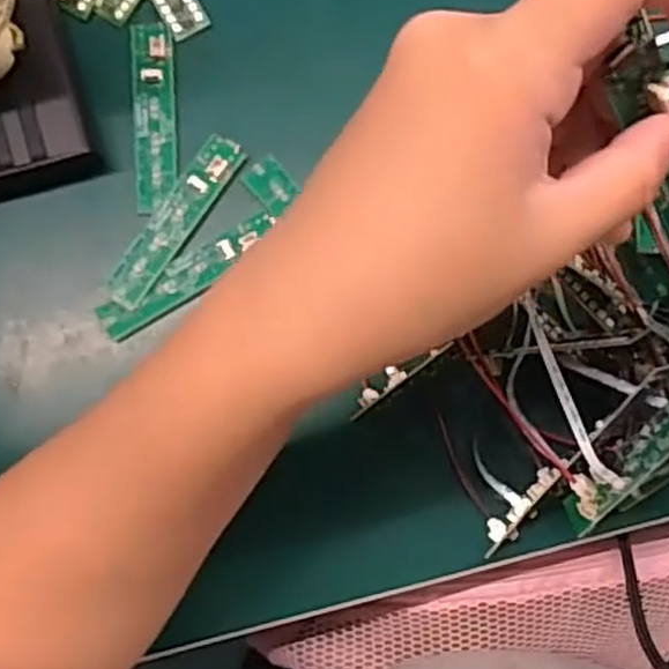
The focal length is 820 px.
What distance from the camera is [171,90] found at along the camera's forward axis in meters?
0.382

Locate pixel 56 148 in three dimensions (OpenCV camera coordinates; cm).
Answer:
(-11.0, -7.5, 36.3)

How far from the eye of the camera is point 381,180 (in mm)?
190

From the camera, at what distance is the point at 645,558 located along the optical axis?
1.277 ft

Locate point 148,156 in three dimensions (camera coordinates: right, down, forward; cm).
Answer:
(-7.7, -7.6, 37.8)

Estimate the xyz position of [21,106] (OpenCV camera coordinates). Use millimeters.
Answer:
(-123, -91, 364)

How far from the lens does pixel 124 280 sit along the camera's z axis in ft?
1.212

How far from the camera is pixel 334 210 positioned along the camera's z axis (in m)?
0.201

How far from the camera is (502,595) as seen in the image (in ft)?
1.288

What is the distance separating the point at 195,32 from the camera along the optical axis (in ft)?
1.266

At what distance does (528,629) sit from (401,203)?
283mm

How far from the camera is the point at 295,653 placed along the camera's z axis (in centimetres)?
41.6

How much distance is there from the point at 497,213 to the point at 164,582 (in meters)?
0.174

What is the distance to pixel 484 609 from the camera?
394 mm
